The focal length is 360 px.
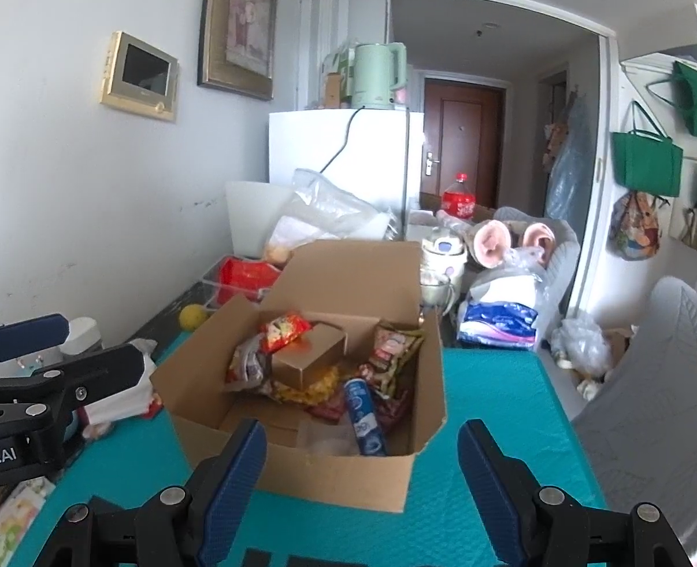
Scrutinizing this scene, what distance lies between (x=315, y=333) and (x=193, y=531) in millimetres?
387

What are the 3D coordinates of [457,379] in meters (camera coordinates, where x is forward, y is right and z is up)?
(0.481, 0.157, -0.136)

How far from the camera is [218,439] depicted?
278mm

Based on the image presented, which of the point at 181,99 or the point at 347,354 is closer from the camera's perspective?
the point at 347,354

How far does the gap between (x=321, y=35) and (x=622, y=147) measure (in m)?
1.597

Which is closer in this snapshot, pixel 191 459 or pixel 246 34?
pixel 191 459

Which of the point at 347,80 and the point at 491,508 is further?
the point at 347,80

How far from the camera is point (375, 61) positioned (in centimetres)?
99.8

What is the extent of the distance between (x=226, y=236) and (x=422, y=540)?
98.6 cm

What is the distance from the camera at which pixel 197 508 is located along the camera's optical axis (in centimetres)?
6.8

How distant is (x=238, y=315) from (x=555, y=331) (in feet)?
6.456

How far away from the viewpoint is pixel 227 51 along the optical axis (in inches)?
31.38

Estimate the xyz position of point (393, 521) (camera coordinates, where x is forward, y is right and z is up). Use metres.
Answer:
(0.274, 0.040, -0.218)

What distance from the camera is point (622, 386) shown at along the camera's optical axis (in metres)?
0.476

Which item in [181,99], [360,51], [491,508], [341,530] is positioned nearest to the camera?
[491,508]

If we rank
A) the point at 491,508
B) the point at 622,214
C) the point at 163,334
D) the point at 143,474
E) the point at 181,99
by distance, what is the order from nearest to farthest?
the point at 491,508 < the point at 143,474 < the point at 163,334 < the point at 181,99 < the point at 622,214

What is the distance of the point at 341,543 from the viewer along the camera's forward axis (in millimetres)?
252

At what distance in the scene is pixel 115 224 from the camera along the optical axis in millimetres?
570

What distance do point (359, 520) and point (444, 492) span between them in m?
0.092

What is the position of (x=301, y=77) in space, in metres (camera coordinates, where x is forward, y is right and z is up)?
(1.569, -0.238, 1.043)

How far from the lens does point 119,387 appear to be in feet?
0.385

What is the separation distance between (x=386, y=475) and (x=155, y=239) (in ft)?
2.262

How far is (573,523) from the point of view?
56 millimetres
